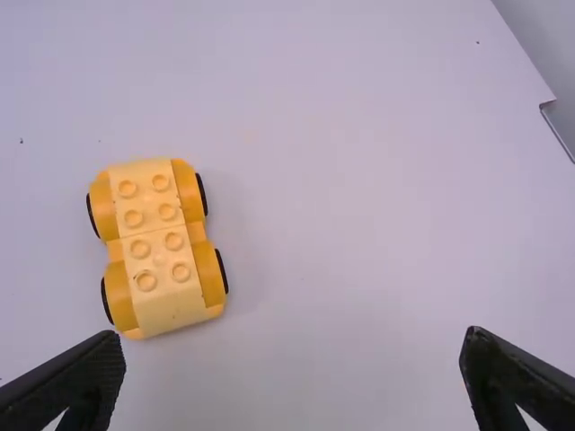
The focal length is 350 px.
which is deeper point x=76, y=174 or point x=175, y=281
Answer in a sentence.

Comparing point x=76, y=174 with point x=175, y=281, the object at greater depth is point x=76, y=174.

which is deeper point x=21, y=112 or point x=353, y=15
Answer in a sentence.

Comparing point x=21, y=112 with point x=353, y=15, the object at greater depth is point x=353, y=15.

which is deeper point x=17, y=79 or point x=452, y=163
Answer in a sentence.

Comparing point x=17, y=79 with point x=452, y=163, the object at greater depth is point x=452, y=163.

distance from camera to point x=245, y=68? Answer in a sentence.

The distance from the camera to point x=245, y=68 is 266mm.

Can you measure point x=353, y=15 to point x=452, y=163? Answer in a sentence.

In the real scene, point x=353, y=15 and point x=452, y=163 are separated by 158mm, point to point.

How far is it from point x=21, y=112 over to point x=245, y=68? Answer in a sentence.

The Euclidean distance from point x=21, y=112 to point x=245, y=68 measures 151mm.

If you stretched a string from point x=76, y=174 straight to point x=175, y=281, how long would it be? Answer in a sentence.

Between point x=76, y=174 and point x=175, y=281, the distance is 104mm.

